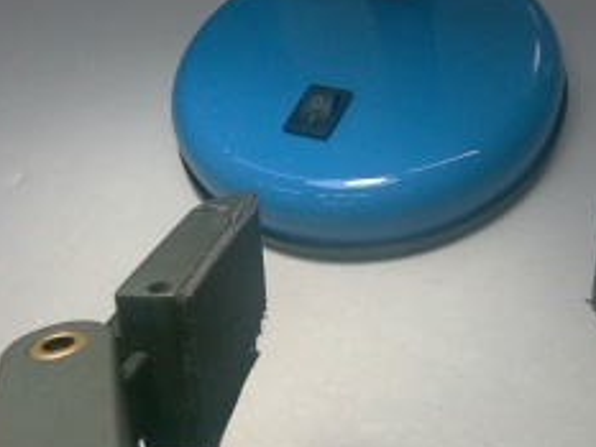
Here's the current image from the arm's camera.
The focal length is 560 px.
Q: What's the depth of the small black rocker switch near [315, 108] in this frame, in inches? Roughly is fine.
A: 7
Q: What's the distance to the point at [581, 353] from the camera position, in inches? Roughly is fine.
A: 5
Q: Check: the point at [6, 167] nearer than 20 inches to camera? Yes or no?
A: Yes.
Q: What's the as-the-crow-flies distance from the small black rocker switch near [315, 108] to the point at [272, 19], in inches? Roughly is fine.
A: 2
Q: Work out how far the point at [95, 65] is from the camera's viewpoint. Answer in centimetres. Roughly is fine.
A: 26
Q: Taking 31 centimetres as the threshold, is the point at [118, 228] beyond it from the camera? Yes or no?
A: No.
